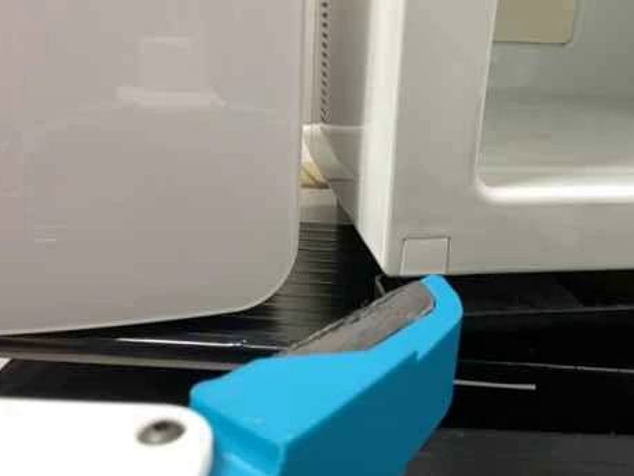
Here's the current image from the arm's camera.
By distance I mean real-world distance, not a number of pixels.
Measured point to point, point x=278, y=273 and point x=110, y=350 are 8.6cm apart.
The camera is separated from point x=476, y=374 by 28.6cm.
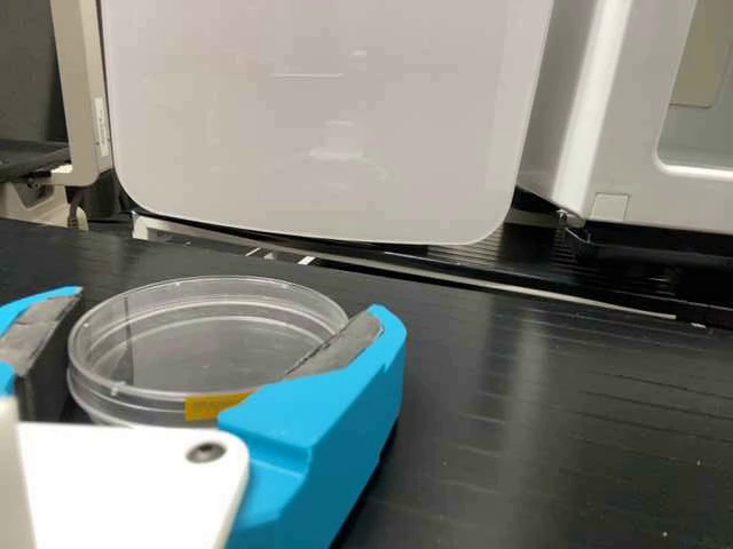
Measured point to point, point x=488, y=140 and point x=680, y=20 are 12.0cm apart.
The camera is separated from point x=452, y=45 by 31.6cm.
